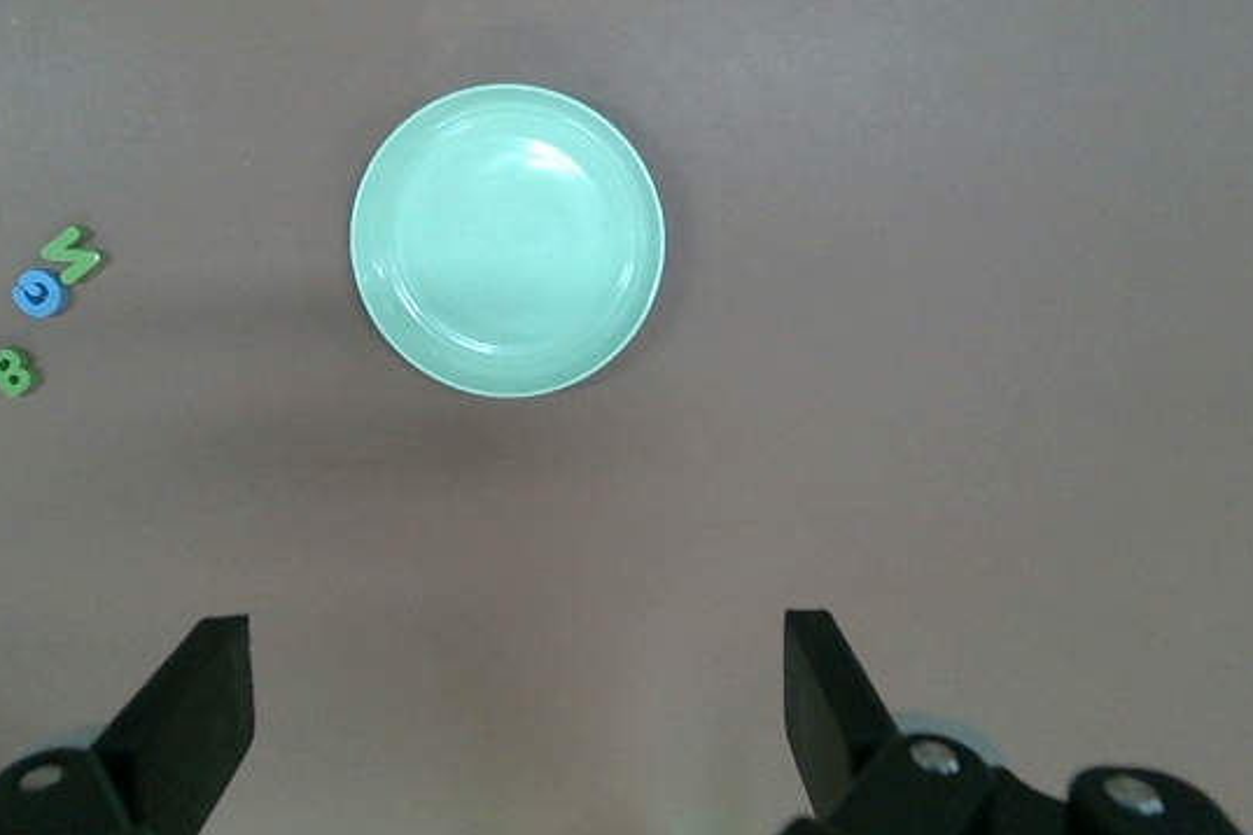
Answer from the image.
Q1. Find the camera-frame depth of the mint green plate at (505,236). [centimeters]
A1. Approximately 59.1 centimeters

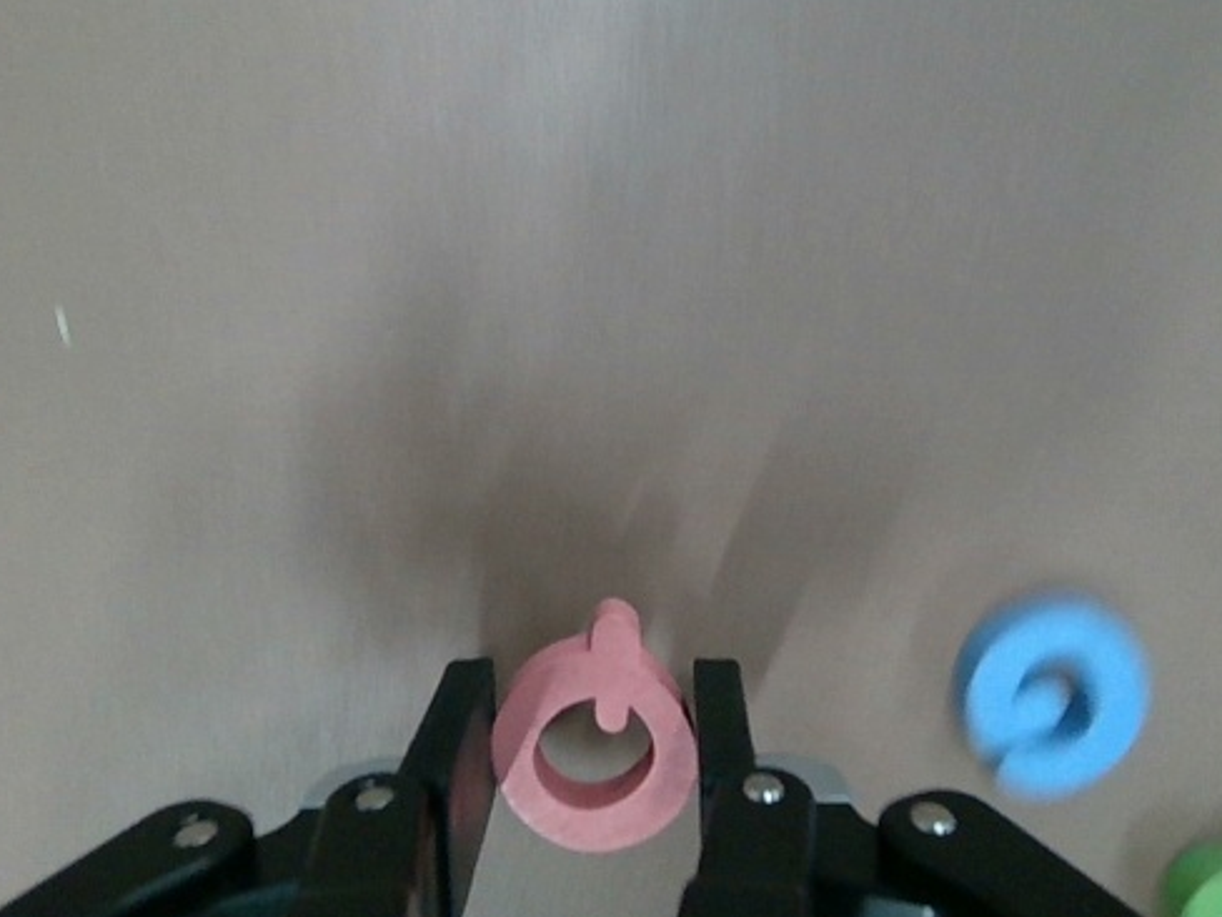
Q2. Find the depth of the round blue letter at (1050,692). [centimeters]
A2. Approximately 17.2 centimeters

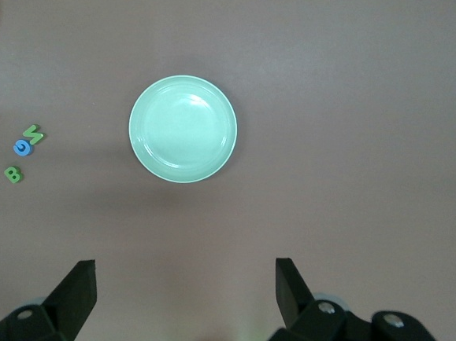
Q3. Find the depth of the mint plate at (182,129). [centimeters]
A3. Approximately 58.1 centimeters

